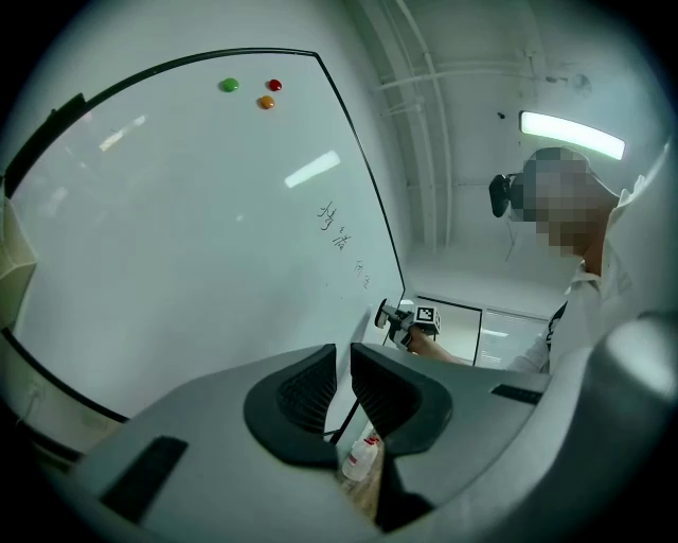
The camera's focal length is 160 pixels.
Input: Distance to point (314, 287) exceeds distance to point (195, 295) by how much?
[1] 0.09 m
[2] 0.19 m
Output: [2] 0.19 m
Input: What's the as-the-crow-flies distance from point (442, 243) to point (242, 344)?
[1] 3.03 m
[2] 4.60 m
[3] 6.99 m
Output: [1] 3.03 m
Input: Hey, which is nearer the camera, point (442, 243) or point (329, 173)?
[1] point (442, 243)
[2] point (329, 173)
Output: [2] point (329, 173)
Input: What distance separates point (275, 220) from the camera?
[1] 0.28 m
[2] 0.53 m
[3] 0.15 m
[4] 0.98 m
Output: [1] 0.28 m
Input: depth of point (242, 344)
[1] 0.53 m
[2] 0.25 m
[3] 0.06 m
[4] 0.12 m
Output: [2] 0.25 m
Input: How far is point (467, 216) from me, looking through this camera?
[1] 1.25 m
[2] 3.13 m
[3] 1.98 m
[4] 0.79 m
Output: [3] 1.98 m
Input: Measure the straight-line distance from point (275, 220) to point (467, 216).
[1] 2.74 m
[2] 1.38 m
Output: [1] 2.74 m
